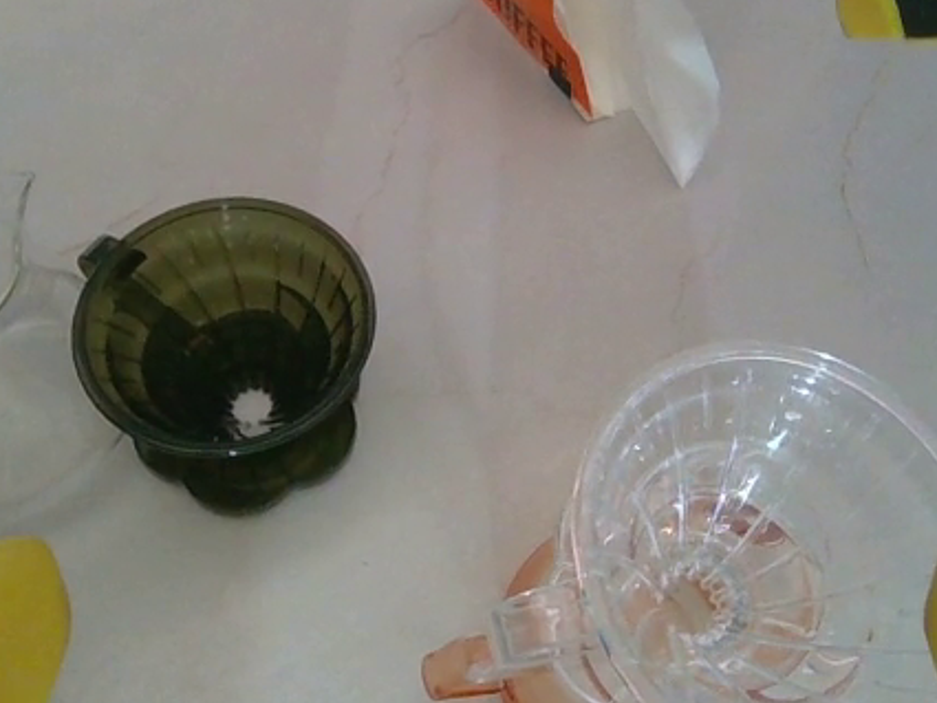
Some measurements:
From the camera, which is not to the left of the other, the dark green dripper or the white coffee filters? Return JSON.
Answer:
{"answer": "the white coffee filters"}
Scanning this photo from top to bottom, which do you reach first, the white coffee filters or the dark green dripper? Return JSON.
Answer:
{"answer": "the white coffee filters"}
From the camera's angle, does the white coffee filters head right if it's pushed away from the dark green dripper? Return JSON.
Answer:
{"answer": "yes"}
